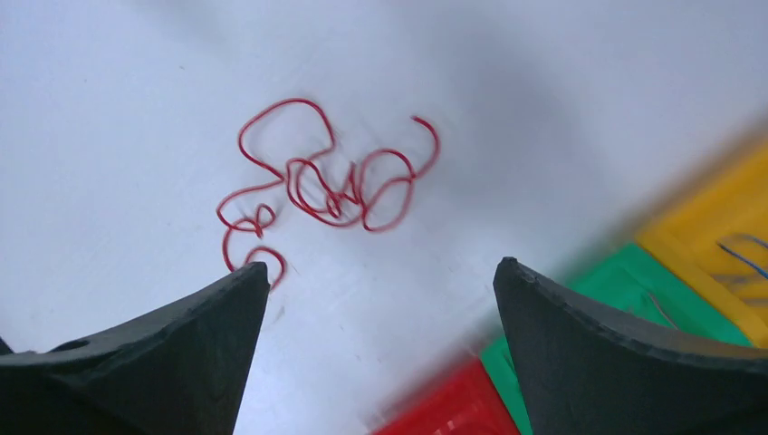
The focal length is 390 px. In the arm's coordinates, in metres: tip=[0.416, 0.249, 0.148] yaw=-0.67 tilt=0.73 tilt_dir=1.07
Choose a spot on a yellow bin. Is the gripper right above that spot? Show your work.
Yellow bin: pixel (715, 224)
Spot straight below the gripper: (411, 215)
Offset right in the picture ≈ 0.188 m
Offset up in the picture ≈ 0.001 m
Picture right, in the arm's axes = (cos(yaw), sin(yaw)) = (cos(-0.67), sin(-0.67)) = (0.784, -0.621)
Picture up, in the arm's axes = (-sin(yaw), cos(yaw)) = (0.621, 0.784)
Move = offset right × picture right + offset up × picture up = 0.188 × (0.784, -0.621) + 0.001 × (0.621, 0.784) = (0.148, -0.116) m
Target = tip + move = (0.416, 0.249) + (0.148, -0.116) = (0.564, 0.133) m
Length of the move = √(0.148² + (-0.116)²) = 0.188 m
Lined up (within 0.02 m)? 0.188 ≥ 0.02, so no
